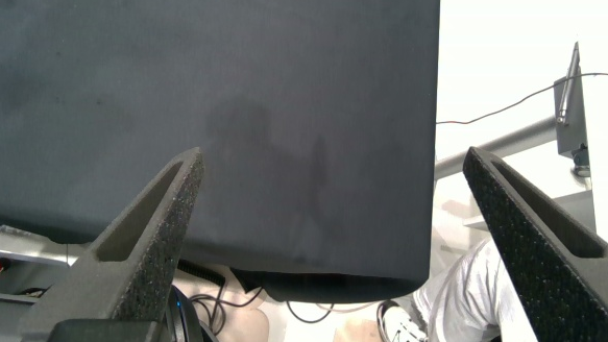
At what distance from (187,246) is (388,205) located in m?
0.213

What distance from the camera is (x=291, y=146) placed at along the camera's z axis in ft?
1.173

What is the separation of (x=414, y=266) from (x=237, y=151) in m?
0.225

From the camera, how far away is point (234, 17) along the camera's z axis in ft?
1.227

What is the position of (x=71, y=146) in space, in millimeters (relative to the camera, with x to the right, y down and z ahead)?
(-205, -22, 296)

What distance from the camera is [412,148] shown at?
398 millimetres

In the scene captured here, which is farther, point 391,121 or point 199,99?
point 391,121

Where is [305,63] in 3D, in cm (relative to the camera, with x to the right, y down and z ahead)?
(0.1, -12.3, 38.6)

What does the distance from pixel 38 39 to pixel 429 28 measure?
441mm

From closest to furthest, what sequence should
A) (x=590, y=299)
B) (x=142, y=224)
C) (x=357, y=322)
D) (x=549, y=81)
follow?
1. (x=590, y=299)
2. (x=142, y=224)
3. (x=549, y=81)
4. (x=357, y=322)

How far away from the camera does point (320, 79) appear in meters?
0.386

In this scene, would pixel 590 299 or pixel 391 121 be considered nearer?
pixel 590 299

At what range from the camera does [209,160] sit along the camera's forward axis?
1.081ft

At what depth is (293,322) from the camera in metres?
1.001

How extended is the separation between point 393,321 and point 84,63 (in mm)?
1023

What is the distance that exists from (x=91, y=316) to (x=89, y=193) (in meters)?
0.272

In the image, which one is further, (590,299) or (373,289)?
(373,289)

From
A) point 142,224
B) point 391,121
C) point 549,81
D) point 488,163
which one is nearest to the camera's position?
point 142,224

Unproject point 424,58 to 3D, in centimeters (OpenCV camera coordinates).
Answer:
(15.6, -14.5, 43.7)

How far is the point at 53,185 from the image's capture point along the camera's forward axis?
0.285 metres

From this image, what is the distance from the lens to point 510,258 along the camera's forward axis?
0.317 feet

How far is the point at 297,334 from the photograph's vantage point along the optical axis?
3.268 ft

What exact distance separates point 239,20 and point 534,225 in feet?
1.199
